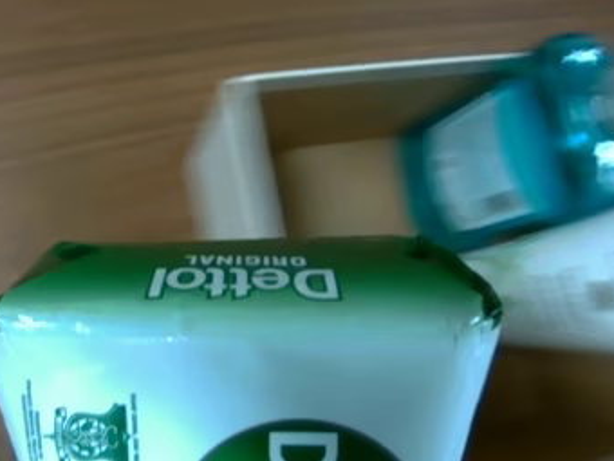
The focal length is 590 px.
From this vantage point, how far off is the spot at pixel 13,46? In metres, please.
0.299 metres
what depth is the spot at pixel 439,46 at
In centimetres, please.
38.9 centimetres
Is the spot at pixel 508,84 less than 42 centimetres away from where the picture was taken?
yes
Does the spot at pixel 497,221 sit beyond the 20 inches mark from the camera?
no
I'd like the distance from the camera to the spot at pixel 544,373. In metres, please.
0.354 metres
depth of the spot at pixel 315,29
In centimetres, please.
36.1 centimetres
